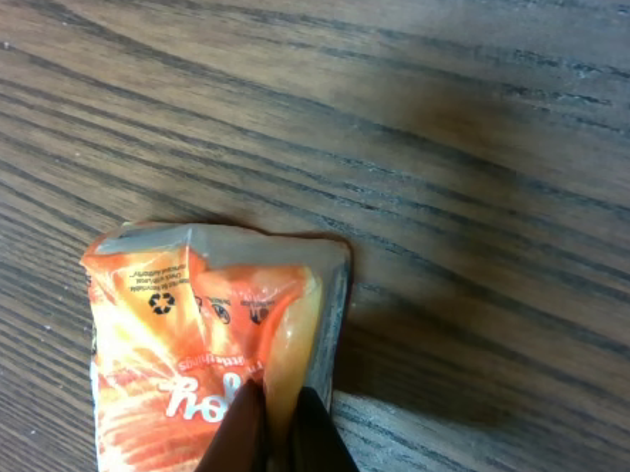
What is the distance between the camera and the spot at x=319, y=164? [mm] about 97 mm
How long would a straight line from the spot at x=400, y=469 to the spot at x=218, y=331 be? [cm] about 5.3 cm
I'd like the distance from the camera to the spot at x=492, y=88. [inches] about 3.4 in
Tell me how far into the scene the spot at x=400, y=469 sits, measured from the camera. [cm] about 10.5 cm
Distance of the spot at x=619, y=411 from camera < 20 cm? yes
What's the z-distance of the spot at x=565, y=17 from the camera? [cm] about 8.2 cm
